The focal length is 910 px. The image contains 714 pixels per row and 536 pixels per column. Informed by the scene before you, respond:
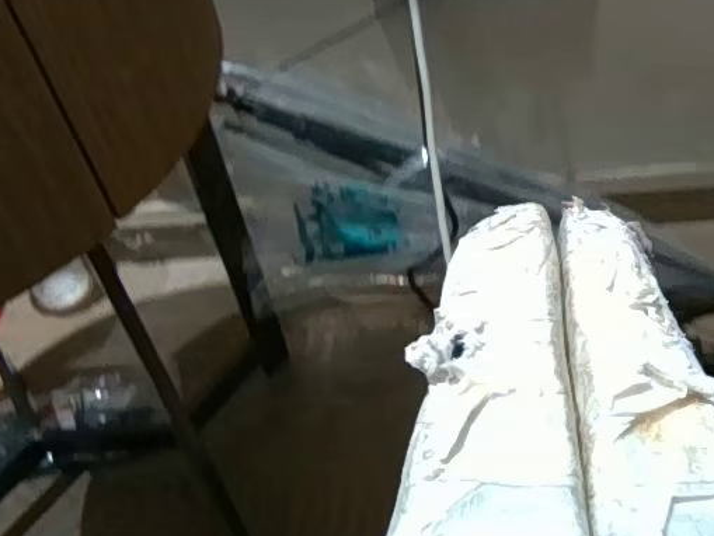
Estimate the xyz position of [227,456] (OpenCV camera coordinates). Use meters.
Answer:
(-0.120, 0.181, 0.881)

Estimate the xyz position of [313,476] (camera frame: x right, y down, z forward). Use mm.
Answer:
(-38, 195, 853)

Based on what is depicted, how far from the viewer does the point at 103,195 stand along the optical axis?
45.8 centimetres

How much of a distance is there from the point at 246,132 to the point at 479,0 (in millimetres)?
250

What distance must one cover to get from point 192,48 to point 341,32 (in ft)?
1.240

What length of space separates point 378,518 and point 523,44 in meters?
0.459

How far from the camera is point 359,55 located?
0.864 m

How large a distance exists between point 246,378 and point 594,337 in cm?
85.4

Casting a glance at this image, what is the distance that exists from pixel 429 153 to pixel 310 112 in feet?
0.446

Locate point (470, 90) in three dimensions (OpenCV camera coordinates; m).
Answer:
(0.114, -0.175, 0.884)

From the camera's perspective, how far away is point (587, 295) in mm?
100

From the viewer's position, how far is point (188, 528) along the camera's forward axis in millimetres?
839

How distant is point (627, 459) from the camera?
0.264ft

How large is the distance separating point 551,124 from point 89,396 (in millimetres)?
537

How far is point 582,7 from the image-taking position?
798 mm

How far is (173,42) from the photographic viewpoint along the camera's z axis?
0.469 metres

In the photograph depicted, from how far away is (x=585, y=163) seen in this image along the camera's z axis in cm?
94.9

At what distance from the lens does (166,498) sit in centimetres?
86.0
